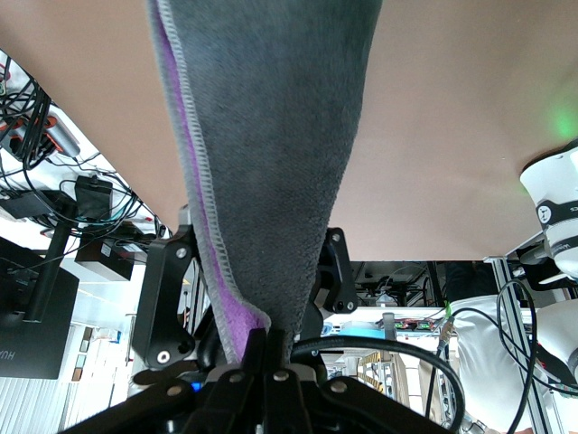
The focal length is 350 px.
From the viewpoint of this photo, the spot at pixel (x=474, y=138) is 69 cm away.
The spot at pixel (x=495, y=195) lies at roughly 88 cm from the camera.
The depth of the spot at pixel (x=166, y=248) is 24 cm.
Going straight from the spot at pixel (x=313, y=24) to the spot at pixel (x=474, y=138) covers 61 cm.
